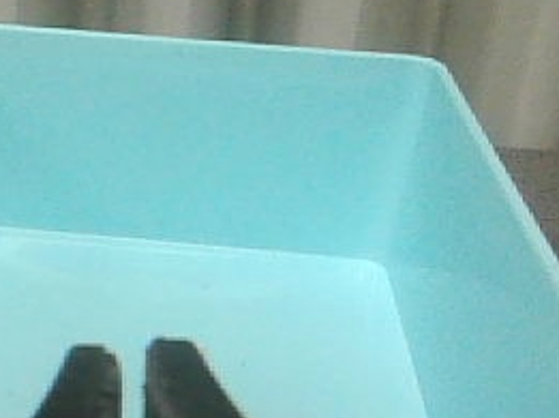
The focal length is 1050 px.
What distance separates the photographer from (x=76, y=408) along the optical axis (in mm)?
93

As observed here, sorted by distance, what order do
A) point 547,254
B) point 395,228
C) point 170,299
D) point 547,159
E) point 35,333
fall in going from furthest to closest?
1. point 547,159
2. point 395,228
3. point 170,299
4. point 35,333
5. point 547,254

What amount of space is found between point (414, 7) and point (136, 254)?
10.77 inches

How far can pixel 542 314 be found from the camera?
298 mm

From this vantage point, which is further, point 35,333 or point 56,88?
point 56,88

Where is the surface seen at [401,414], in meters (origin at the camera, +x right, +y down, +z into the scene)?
(0.043, 0.074, 0.398)

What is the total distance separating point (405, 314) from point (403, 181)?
0.062 meters

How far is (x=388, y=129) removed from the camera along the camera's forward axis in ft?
1.547

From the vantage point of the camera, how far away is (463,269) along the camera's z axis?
0.374m

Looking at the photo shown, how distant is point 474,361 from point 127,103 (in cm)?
19.2

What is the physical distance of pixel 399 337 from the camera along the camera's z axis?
1.452 feet

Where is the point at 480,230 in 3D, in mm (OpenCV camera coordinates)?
(65, 7, 361)

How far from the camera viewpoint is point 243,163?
0.474 meters

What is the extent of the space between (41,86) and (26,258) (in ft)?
0.252

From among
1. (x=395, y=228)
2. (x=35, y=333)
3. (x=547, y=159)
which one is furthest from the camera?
(x=547, y=159)

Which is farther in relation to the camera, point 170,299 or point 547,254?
point 170,299

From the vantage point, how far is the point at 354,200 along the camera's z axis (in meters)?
0.484

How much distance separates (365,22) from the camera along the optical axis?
0.630 m

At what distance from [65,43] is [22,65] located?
0.022m

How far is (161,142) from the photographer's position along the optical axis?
46.8 centimetres

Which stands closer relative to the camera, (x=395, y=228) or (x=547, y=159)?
(x=395, y=228)

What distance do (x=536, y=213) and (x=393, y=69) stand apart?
0.510 feet

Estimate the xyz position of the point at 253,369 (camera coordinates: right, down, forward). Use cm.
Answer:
(-1.0, 6.2, 41.1)
